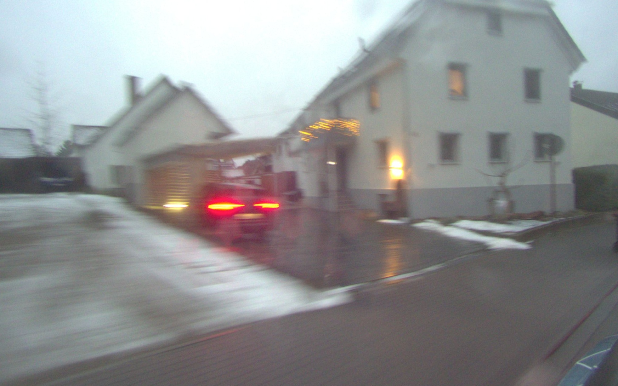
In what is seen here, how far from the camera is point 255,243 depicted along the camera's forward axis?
9.18m

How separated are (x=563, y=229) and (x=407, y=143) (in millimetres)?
5658

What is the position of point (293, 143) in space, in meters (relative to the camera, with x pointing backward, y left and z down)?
(-22.63, 1.03, -3.08)

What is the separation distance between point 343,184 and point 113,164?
12.7 meters

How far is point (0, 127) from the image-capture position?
146 feet

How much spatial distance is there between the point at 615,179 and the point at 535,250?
1104cm

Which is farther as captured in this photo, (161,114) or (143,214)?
(161,114)

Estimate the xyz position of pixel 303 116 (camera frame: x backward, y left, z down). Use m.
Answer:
(-19.76, 0.29, -4.17)

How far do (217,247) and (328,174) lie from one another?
441 inches

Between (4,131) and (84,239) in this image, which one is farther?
(4,131)

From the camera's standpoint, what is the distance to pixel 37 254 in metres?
6.43

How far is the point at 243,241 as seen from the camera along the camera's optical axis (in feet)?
31.0

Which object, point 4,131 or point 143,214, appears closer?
point 143,214

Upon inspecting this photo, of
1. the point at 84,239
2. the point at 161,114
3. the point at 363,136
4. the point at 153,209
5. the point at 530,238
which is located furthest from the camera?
the point at 363,136

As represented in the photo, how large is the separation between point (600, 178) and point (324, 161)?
12375 millimetres

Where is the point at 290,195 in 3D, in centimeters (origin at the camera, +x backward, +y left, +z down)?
(-2549, 132, 16)

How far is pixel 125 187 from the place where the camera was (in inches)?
542

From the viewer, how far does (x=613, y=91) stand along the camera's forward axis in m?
33.7

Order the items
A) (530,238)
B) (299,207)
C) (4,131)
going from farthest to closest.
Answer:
(4,131), (299,207), (530,238)

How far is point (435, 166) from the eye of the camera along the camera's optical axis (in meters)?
13.4

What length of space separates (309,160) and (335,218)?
607 centimetres

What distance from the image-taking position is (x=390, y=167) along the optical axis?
47.5 ft

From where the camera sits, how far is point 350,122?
667 inches
